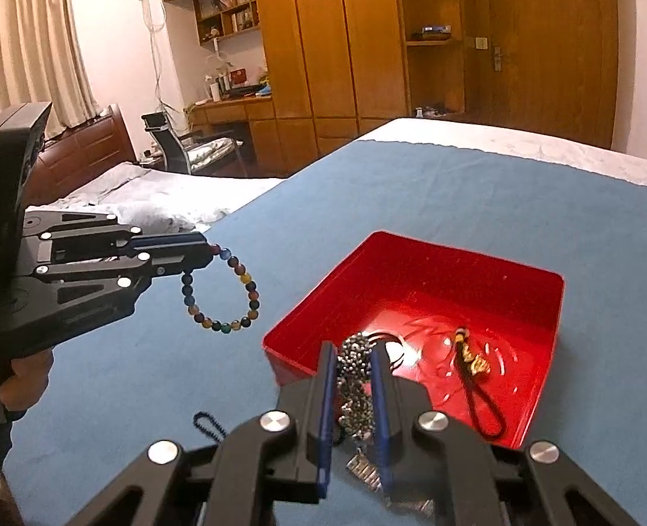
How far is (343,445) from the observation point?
0.296 meters

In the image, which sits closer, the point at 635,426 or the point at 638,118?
the point at 635,426

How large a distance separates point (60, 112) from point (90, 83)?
0.391 m

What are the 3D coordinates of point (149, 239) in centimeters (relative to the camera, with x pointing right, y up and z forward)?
(-11.0, 1.5, 21.0)

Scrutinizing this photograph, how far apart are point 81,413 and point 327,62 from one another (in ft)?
7.669

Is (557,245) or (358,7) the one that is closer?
(557,245)

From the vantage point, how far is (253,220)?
2.277ft

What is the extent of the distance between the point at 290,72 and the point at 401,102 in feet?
2.833

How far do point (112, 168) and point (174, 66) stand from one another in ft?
4.131

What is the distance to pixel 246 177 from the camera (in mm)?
2631

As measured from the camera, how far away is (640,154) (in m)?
1.110

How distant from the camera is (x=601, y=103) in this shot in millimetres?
1695

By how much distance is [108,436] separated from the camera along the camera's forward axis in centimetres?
32.4

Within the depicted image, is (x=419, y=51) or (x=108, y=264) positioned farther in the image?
(x=419, y=51)

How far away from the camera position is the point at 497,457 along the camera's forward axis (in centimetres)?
6.4

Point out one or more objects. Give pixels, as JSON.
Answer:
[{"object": "multicoloured bead bracelet", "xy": [223, 292]}]

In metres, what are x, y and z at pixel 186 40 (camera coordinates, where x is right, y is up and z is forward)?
(-1.399, 2.177, 2.883)

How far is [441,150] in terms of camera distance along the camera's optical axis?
86.6cm
